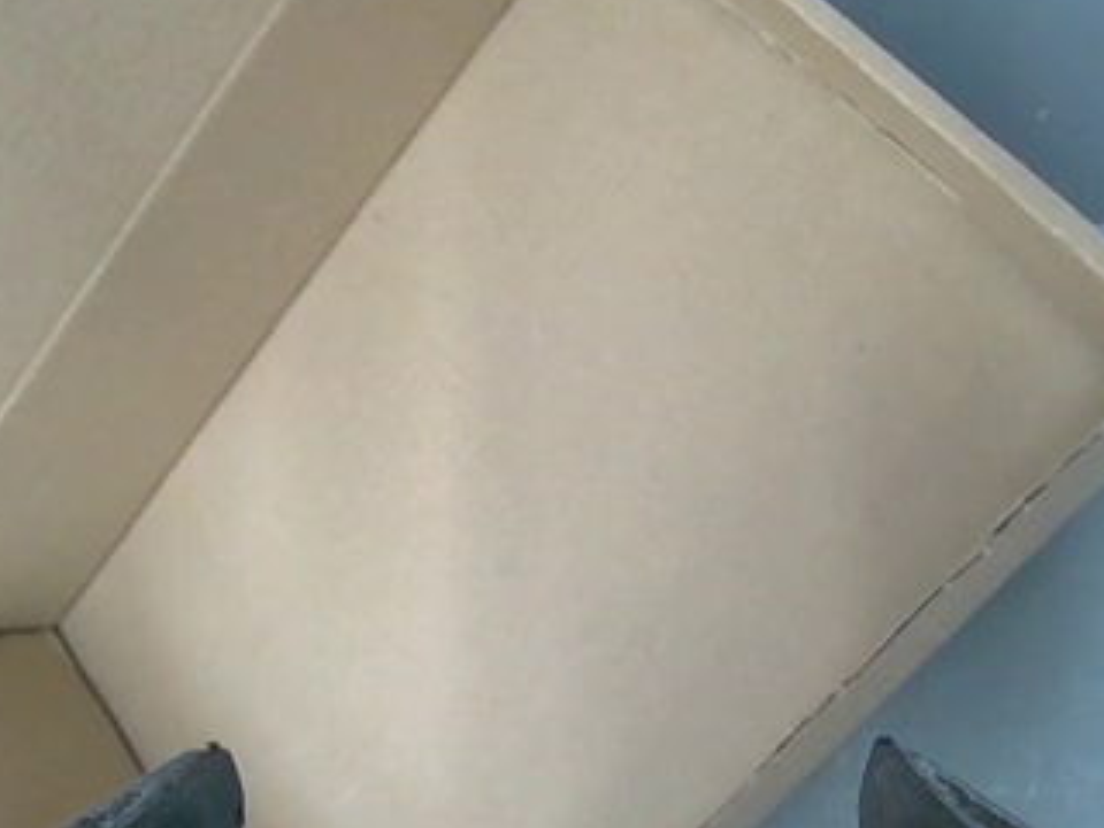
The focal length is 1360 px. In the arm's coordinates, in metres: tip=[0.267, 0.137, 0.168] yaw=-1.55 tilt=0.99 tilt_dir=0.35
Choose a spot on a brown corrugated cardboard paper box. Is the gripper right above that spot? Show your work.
Brown corrugated cardboard paper box: pixel (243, 253)
Spot straight below the gripper: (837, 724)
Offset right in the image: about -0.147 m
Offset up in the image: about 0.109 m
Image right, in the arm's axes = (cos(yaw), sin(yaw)) = (cos(-1.55), sin(-1.55)) = (0.021, -1.000)
Image up, in the arm's axes = (-sin(yaw), cos(yaw)) = (1.000, 0.021)
Move = offset right * image right + offset up * image up = -0.147 * (0.021, -1.000) + 0.109 * (1.000, 0.021) = (0.106, 0.149) m
New position = tip + move = (0.267, 0.137) + (0.106, 0.149) = (0.373, 0.286) m
Distance to move = sqrt(0.106^2 + 0.149^2) = 0.183 m
Lined up (within 0.02 m)? 0.183 >= 0.02, so no
